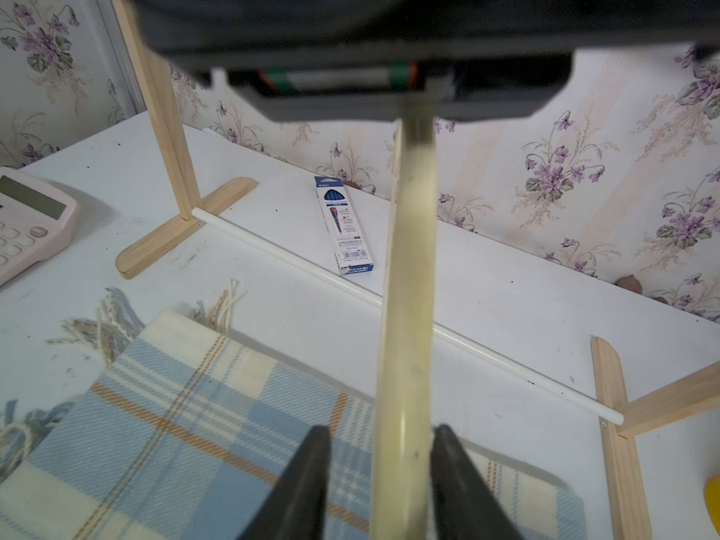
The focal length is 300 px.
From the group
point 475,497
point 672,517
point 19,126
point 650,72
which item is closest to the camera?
point 475,497

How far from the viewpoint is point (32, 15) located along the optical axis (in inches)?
18.18

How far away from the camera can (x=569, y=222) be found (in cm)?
50.2

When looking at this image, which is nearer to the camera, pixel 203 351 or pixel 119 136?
pixel 203 351

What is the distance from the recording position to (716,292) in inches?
19.17

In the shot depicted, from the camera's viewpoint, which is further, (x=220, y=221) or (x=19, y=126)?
(x=19, y=126)

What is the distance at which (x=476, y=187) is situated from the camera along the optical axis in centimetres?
52.1

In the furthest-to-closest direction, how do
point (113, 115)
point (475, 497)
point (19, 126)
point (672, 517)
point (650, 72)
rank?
point (113, 115) > point (19, 126) > point (650, 72) > point (672, 517) > point (475, 497)

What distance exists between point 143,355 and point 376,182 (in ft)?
1.43

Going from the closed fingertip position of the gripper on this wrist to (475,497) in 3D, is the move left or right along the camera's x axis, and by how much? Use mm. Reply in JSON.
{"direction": "right", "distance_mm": 20}

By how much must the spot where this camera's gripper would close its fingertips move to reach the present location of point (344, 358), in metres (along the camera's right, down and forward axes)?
(-0.023, 0.043, 0.251)

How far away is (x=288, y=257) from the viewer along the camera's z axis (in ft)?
1.35

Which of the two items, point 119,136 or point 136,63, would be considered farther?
point 119,136

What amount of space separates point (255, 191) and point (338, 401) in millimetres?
354

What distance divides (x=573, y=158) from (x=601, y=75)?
0.10 meters

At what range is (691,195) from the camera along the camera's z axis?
421 mm

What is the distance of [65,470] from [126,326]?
129 millimetres

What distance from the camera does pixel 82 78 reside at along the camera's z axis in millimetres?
542

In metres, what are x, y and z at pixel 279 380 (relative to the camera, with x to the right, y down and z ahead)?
(-0.078, 0.101, 0.300)

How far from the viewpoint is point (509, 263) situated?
49.7cm

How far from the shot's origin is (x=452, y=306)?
418 mm

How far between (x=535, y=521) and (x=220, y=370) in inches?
12.21

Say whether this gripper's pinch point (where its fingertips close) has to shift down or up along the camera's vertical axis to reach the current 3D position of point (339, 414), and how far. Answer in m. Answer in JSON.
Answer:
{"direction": "down", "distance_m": 0.078}

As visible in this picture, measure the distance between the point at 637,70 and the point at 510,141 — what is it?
159mm

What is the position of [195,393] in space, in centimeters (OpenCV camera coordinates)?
(-14.8, 10.4, 28.4)

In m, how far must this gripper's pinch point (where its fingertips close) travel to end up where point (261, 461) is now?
0.21

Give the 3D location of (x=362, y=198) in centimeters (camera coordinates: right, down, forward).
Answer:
(0.6, -12.0, 54.5)
